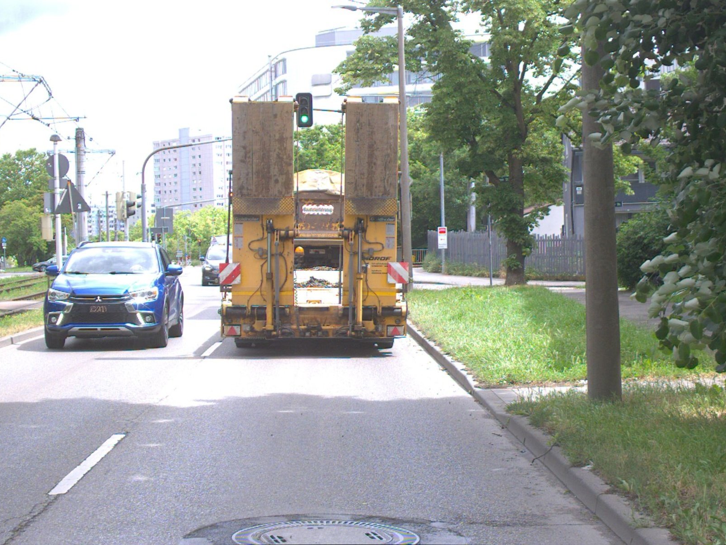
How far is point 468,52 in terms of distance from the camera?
43.3 m

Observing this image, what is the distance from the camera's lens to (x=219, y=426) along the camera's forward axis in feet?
43.3

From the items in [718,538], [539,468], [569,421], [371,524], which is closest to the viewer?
[718,538]

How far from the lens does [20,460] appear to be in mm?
11167

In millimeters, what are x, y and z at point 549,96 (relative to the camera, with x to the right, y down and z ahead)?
(5352, -4999, 44571)

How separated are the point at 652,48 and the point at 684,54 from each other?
39 cm

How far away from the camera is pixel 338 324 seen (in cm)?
2073

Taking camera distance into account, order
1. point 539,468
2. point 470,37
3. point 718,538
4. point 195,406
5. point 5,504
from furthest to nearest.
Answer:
point 470,37
point 195,406
point 539,468
point 5,504
point 718,538

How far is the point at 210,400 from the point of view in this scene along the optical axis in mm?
15280

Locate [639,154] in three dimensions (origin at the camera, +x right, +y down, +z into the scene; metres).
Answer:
(1.84, -0.78, 10.35)

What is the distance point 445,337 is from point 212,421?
32.2 ft

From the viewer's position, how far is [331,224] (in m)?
31.7

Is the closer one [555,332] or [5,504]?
[5,504]

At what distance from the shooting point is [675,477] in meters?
8.81

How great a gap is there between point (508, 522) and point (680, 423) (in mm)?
2630

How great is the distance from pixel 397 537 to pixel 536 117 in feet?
122

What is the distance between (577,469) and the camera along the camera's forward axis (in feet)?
32.0

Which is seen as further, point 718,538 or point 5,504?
point 5,504

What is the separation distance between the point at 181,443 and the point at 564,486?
336 cm

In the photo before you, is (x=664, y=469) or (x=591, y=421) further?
(x=591, y=421)

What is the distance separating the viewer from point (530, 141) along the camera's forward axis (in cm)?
4483

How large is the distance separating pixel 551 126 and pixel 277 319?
80.3 feet

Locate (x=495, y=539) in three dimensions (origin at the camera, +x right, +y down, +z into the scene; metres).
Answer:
(0.68, 1.37, 8.03)
